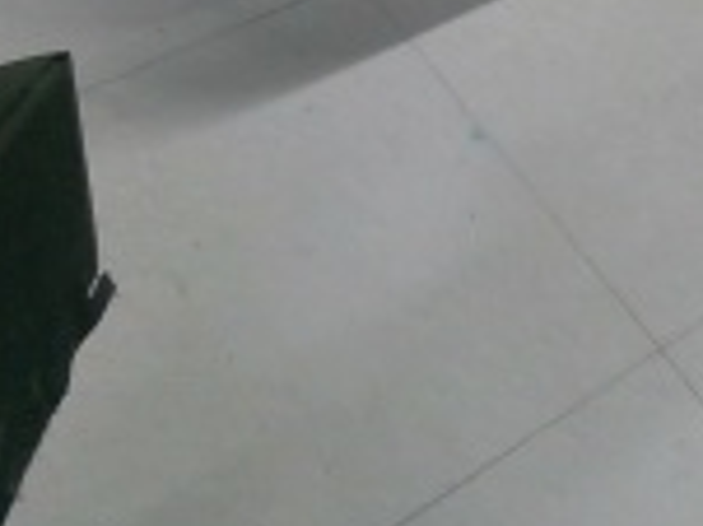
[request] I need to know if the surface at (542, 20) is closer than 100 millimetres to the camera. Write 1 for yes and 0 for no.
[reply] 0
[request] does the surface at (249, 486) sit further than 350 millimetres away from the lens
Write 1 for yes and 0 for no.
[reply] 0
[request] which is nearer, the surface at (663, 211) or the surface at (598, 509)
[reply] The surface at (598, 509)
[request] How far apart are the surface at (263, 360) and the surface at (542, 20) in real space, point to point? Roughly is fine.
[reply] 89 millimetres
